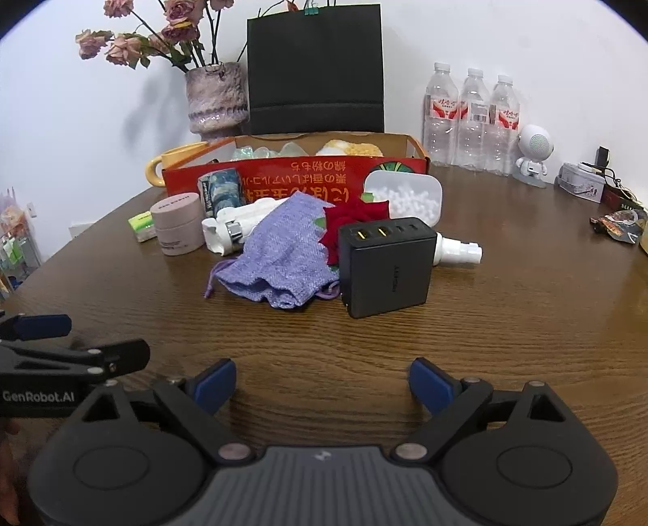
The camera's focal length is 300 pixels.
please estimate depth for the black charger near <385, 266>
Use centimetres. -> About 17.6 centimetres.
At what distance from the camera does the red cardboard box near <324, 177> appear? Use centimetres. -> About 30.3 centimetres.
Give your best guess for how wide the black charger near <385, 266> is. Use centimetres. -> About 6.1 centimetres.
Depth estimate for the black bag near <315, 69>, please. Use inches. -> About 16.5 inches.
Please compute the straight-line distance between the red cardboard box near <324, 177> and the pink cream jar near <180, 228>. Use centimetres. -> About 15.6 centimetres.
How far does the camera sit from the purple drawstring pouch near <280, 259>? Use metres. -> About 0.222 metres.
